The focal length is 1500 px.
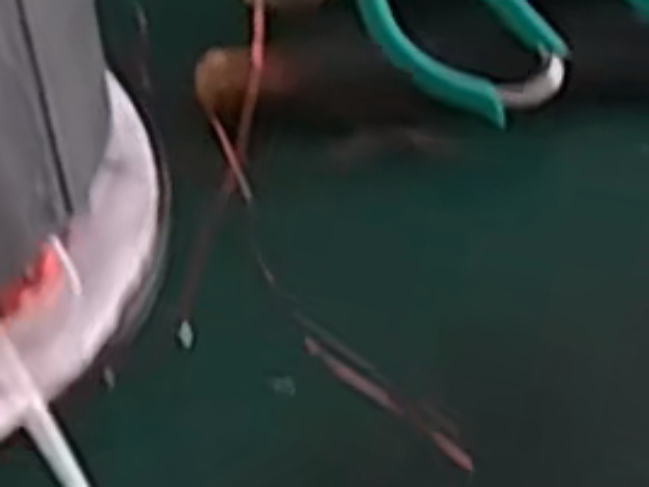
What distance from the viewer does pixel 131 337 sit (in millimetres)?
421

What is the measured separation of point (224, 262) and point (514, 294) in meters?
0.084

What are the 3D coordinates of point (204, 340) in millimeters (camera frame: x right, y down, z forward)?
(-34, 27, 421)

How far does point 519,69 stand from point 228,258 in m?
0.110

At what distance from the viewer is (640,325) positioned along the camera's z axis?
1.363 ft

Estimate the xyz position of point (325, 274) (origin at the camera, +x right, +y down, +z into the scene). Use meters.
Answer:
(0.000, 0.009, 0.432)

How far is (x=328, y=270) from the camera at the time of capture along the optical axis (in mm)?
433

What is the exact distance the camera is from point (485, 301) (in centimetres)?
42.7

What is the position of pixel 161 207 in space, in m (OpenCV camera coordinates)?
(-0.048, -0.011, 0.442)

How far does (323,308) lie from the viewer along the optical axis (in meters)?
0.424

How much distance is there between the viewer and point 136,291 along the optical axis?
0.421m

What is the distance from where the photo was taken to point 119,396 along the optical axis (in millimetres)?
409

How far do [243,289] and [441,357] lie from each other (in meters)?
0.061

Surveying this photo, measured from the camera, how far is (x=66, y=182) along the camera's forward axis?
0.384 meters

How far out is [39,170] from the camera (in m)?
0.371

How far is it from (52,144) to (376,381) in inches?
4.26
